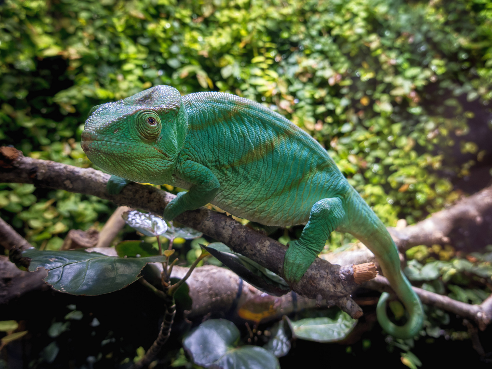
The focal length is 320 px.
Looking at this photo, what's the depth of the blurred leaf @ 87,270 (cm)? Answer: 24.5 cm.
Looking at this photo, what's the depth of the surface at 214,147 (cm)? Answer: 29.5 cm.
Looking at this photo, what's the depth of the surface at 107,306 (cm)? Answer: 32.9 cm.
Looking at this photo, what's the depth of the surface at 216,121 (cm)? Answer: 29.4 cm.
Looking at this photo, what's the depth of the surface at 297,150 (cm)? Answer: 31.1 cm.
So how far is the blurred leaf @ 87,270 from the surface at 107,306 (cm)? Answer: 10.6 cm.
